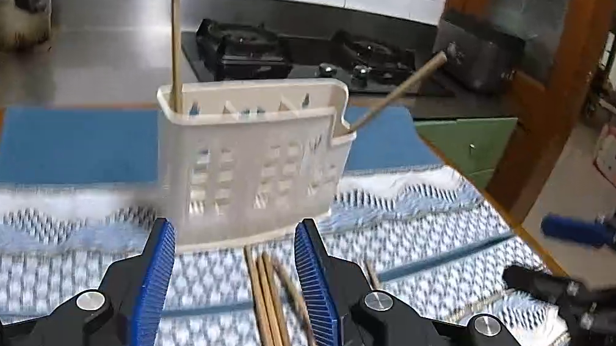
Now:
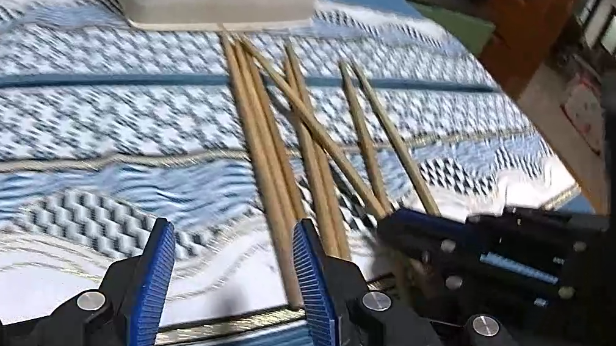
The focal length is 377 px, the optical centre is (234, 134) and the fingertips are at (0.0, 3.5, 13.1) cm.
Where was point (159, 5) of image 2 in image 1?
[191, 231]
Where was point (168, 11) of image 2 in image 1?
[200, 234]
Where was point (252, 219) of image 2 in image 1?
out of view
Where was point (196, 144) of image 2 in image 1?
out of view
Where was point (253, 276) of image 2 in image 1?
out of view
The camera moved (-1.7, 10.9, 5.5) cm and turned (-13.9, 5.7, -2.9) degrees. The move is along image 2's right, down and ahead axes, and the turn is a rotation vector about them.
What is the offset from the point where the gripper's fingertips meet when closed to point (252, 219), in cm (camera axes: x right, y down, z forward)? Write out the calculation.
Match in image 1: out of view, so can't triangulate
Depth by eye ≈ 19.3 cm
Right of the camera ≈ 0.9 cm
Down from the camera ≈ 4.5 cm
Offset = (right, down, depth) − fingertips = (0.9, 4.5, 19.3) − (0.0, 3.5, 13.1) = (0.9, 1.0, 6.2) cm
Would closing now pinch that exact spot? no
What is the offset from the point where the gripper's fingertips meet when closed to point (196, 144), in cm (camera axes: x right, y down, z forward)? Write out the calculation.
Match in image 1: out of view, so can't triangulate
Depth by eye ≈ 22.2 cm
Right of the camera = (x − centre x) × depth ÷ focal length = (196 − 234) × 22.2 ÷ 377 = -2.2 cm
Down from the camera = (y − centre y) × depth ÷ focal length = (144 − 134) × 22.2 ÷ 377 = 0.6 cm
Offset = (right, down, depth) − fingertips = (-2.2, 0.6, 22.2) − (0.0, 3.5, 13.1) = (-2.2, -2.9, 9.1) cm
Would closing now pinch that exact spot? no
